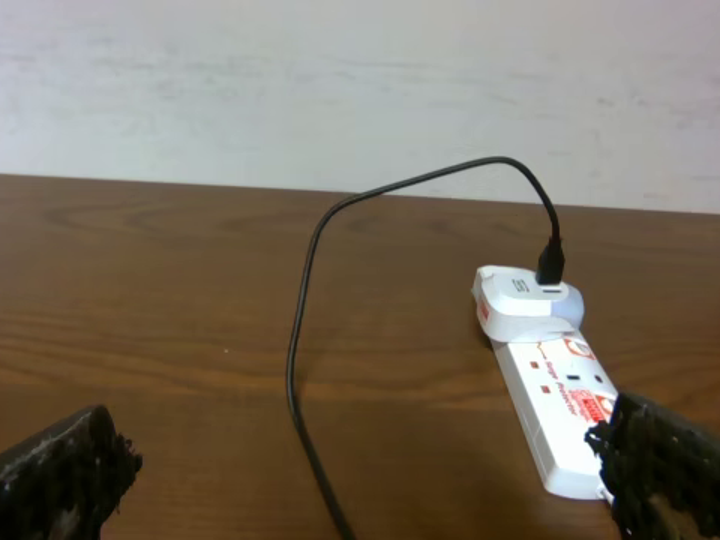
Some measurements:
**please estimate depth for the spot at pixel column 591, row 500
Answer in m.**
approx. 0.263 m

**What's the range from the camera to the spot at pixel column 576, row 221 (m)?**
approx. 0.566 m

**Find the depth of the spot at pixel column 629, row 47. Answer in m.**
approx. 0.538 m

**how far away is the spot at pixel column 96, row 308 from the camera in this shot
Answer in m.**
approx. 0.380 m

